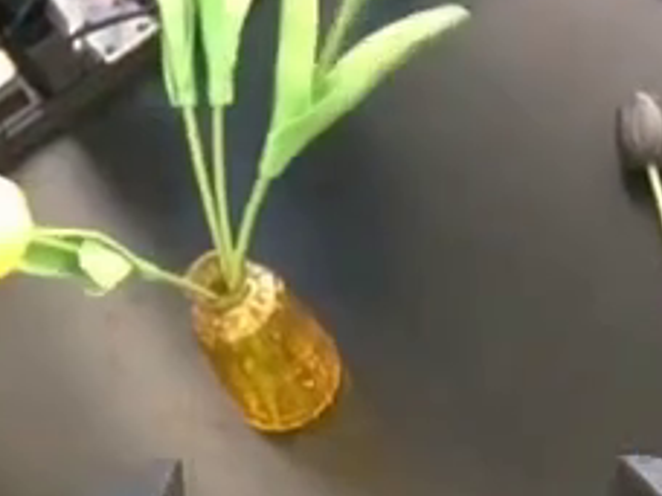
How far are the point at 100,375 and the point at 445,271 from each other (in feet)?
0.765

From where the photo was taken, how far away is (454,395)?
1.710ft

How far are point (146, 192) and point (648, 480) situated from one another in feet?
2.092

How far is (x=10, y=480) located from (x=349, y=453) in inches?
8.83

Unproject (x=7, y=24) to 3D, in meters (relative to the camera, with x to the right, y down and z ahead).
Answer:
(-0.234, -0.160, 0.706)

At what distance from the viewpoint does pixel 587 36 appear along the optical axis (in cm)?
66.3

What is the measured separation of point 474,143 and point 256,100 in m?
0.185

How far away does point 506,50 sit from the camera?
2.233 ft

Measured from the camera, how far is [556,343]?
0.523m

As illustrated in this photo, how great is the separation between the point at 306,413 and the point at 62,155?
0.361 m

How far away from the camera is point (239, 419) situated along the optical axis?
55.7 centimetres

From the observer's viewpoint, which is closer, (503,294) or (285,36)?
(285,36)

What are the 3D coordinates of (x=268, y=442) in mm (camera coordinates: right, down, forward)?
(-36, 113, 540)

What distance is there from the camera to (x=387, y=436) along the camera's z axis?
51.9cm

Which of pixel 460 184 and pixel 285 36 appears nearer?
pixel 285 36

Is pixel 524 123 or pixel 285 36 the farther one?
pixel 524 123

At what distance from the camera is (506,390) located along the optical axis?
0.514 metres

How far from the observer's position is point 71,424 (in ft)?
1.952

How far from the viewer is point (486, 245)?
22.83 inches

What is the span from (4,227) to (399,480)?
11.63 inches

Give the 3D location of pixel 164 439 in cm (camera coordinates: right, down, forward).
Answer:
(-10.1, 11.6, 56.5)
